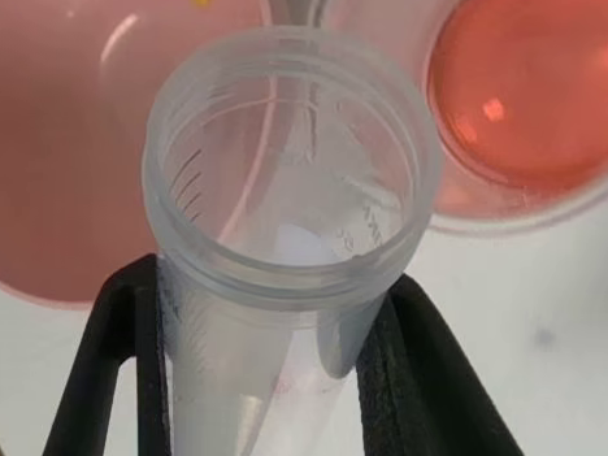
Depth reading at point (20, 82)? Measure in centimeters. Leave out the unit.
32.4

How far is point (56, 285) located from point (550, 292)? Measure in centimeters. Leave out the unit.
16.6

As seen in the photo, which lies farther from the camera: point (16, 320) or point (56, 285)?
point (16, 320)

Which is nearest the camera out of point (503, 1) and point (78, 57)?
point (503, 1)

Depth of point (550, 292) from the viewer? Measure in centimeters. Leave out the unit.
28.9

what's the real distance point (78, 57) to point (574, 157)
Measure in centimeters. Leave out the unit.
18.6

